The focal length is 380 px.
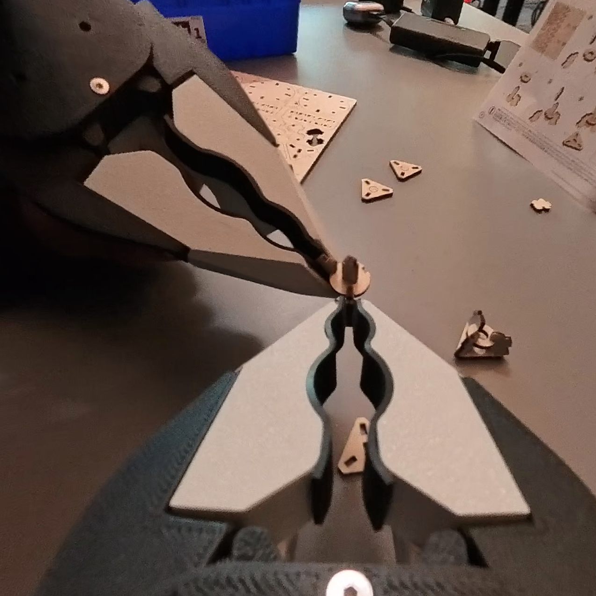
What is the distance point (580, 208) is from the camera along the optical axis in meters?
0.305

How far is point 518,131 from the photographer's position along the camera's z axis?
1.211 ft

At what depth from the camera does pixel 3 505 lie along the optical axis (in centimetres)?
16.7

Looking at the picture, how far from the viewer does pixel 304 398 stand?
86 mm

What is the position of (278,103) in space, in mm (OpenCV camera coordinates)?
(-12, -197, 419)

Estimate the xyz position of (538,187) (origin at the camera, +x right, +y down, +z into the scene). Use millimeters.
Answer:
(224, -101, 328)

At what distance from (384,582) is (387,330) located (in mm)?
70

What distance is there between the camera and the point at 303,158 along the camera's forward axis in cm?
34.8

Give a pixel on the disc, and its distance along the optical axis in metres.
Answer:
[362,283], 0.162 metres

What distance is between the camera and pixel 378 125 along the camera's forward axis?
0.400m

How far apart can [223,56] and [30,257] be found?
36.4 centimetres

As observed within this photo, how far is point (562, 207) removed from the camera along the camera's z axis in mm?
307

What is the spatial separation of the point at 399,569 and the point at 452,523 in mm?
14

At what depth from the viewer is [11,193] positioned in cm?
22.1

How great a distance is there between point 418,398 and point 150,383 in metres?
0.160
